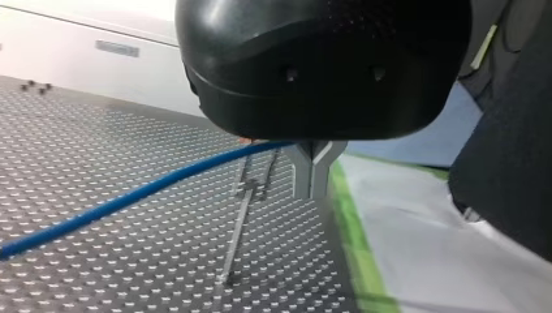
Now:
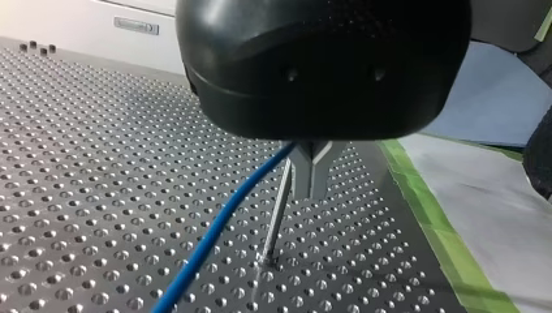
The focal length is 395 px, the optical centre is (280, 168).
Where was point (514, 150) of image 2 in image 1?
[443, 169]
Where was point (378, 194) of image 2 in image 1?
[318, 220]
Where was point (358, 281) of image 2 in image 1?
[290, 292]
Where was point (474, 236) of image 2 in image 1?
[385, 253]
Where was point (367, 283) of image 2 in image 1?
[297, 294]
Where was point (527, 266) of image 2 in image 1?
[421, 276]
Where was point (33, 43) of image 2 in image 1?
[31, 82]
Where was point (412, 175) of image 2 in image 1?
[347, 201]
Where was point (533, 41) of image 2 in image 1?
[470, 67]
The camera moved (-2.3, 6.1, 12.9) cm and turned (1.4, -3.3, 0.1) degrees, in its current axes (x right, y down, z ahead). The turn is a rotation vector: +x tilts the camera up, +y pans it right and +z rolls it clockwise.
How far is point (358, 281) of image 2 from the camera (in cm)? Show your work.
Same point in image 1: (290, 292)
Lens distortion: small
Without the rotation = (290, 292) rotated by (-1.4, 3.3, -0.1) degrees = (313, 303)
Disparity in x = 313 − 358 = -45 px
Pixels from centre = 313 − 280 = 33 px
Depth = (focal length × move right − pixels from centre × move ahead) ÷ disparity = (395 × (-2.3) − 33 × 12.9) ÷ (-45) = (-908.5 − 425.7) ÷ (-45) = -1334.2 ÷ (-45) = 29.6 cm
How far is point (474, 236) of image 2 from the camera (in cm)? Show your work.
Same point in image 1: (385, 253)
Lens distortion: small
Without the rotation = (385, 253) rotated by (-1.4, 3.3, -0.1) degrees = (411, 265)
Disparity in x = 411 − 474 = -63 px
Pixels from centre = 411 − 280 = 131 px
Depth = (focal length × move right − pixels from centre × move ahead) ÷ disparity = (395 × (-2.3) − 131 × 12.9) ÷ (-63) = (-908.5 − 1689.9) ÷ (-63) = -2598.4 ÷ (-63) = 41.2 cm
